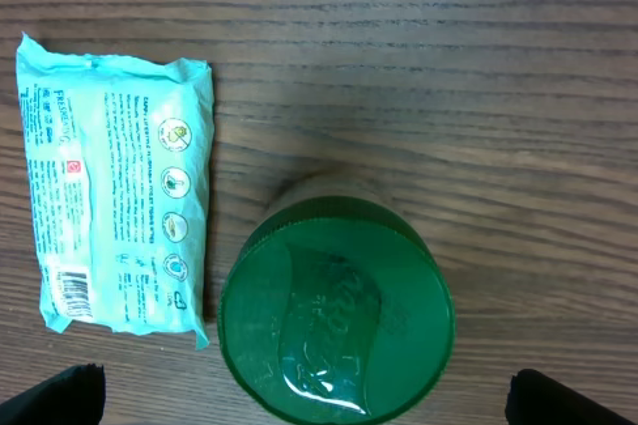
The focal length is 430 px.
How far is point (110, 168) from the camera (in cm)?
17.0
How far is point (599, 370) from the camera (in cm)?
20.5
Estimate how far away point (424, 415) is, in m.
0.217
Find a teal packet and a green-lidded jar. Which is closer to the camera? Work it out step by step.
Teal packet: at (115, 109), depth ≈ 16.1 cm
Green-lidded jar: at (335, 309), depth ≈ 10.5 cm
Depths: 10.5 < 16.1
Answer: green-lidded jar
